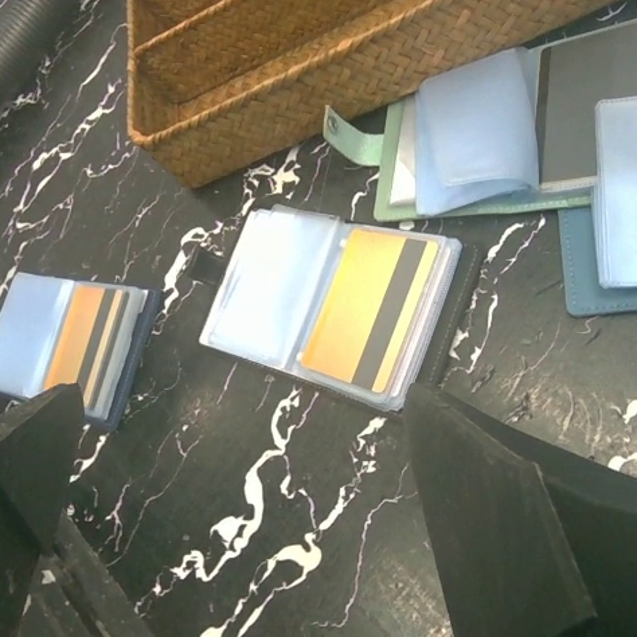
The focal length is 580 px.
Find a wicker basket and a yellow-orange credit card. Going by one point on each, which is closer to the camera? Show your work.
Wicker basket: at (246, 58), depth ≈ 42.2 cm
Yellow-orange credit card: at (360, 328), depth ≈ 31.9 cm
Compare the depths: 31.9 < 42.2
Closer to the camera: yellow-orange credit card
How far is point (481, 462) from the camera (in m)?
0.100
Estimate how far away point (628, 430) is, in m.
0.256
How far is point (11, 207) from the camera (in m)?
0.541
